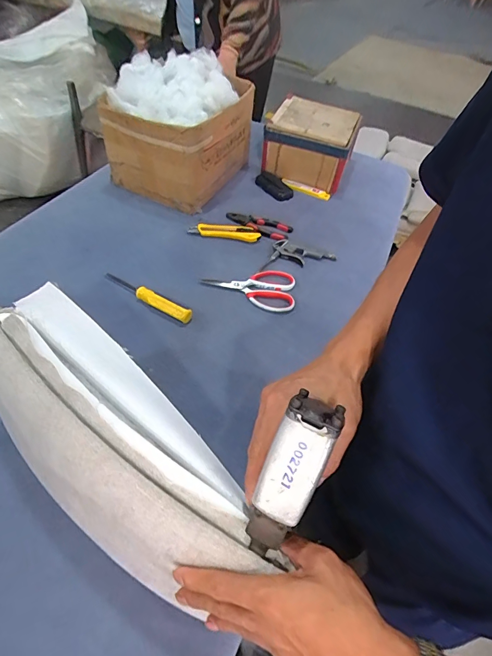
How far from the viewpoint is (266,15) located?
1.211 m

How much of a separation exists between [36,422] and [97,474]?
8.5 centimetres

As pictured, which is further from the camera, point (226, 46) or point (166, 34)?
point (166, 34)

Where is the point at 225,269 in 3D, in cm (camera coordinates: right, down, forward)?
(-4.1, -12.0, 77.8)

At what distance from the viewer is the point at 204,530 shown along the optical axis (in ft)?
1.008

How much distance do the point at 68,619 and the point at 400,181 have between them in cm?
122.0

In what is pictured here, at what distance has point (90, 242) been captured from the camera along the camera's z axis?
2.642 ft

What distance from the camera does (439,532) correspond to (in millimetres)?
277

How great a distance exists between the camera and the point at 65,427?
0.347 meters

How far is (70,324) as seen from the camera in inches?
16.32

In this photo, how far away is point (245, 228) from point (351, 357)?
1.873ft

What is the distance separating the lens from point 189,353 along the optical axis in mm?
646

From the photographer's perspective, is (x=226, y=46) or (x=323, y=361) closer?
(x=323, y=361)

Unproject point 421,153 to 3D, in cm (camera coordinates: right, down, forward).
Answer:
(105.8, -105.1, 227.0)

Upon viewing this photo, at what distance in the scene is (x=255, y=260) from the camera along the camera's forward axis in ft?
2.605

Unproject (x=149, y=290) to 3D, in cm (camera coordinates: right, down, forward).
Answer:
(-18.0, -7.1, 70.4)

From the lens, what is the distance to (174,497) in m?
0.322

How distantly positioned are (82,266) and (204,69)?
50.1cm

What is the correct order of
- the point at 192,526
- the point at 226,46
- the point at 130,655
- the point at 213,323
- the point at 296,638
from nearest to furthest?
the point at 296,638 → the point at 192,526 → the point at 130,655 → the point at 213,323 → the point at 226,46

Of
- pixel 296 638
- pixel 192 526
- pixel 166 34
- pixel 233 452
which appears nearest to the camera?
pixel 296 638

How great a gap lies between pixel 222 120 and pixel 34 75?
1.489 m

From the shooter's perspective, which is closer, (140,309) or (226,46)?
(140,309)

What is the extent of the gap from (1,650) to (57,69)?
7.236 ft
